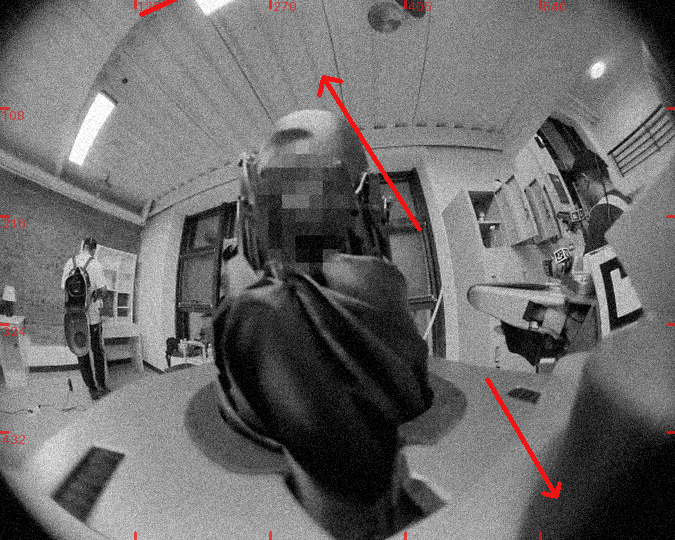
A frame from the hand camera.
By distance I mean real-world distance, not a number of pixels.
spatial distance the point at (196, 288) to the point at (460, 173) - 12ft
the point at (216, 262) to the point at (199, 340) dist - 4ft
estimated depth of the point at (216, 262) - 6ft
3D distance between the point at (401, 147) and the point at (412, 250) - 4ft
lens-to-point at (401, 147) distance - 5ft
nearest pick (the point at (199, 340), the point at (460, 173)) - the point at (460, 173)
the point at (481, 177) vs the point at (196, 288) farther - the point at (196, 288)
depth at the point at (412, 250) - 6ft
